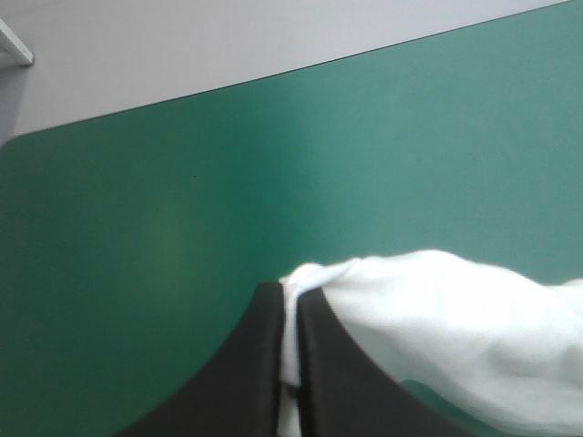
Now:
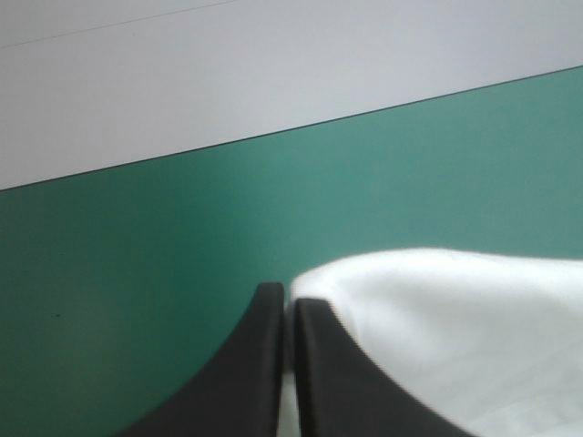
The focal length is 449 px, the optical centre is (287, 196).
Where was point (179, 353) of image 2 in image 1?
[269, 195]
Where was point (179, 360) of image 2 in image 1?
[269, 198]
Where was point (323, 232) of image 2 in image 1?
[357, 128]
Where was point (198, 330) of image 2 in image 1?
[279, 183]
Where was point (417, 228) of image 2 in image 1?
[418, 123]
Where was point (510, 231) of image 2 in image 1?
[479, 124]
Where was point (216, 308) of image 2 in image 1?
[289, 171]
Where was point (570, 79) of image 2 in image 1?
[547, 16]
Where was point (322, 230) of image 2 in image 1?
[356, 127]
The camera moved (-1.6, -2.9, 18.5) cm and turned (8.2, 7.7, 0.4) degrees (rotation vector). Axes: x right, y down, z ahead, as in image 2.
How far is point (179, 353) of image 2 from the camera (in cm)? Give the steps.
In image 1: (269, 195)
Lens distortion: small
With the camera's turn undone = (269, 195) rotated by (-8.2, -7.7, -0.4) degrees = (207, 261)
Disparity in y = 261 - 353 = -92 px
Pixels from centre = 261 - 196 = 65 px
Depth = (focal length * move down - pixels from centre * move ahead) / disparity = (449 * (-2.9) - 65 * 18.5) / (-92) = (-1302.1 - 1202.5) / (-92) = -2504.6 / (-92) = 27.2 cm
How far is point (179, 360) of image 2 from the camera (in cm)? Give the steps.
In image 1: (269, 198)
Lens distortion: small
With the camera's turn undone = (269, 198) rotated by (-8.2, -7.7, -0.4) degrees = (207, 264)
Disparity in y = 264 - 360 = -96 px
Pixels from centre = 264 - 196 = 68 px
Depth = (focal length * move down - pixels from centre * move ahead) / disparity = (449 * (-2.9) - 68 * 18.5) / (-96) = (-1302.1 - 1258) / (-96) = -2560.1 / (-96) = 26.7 cm
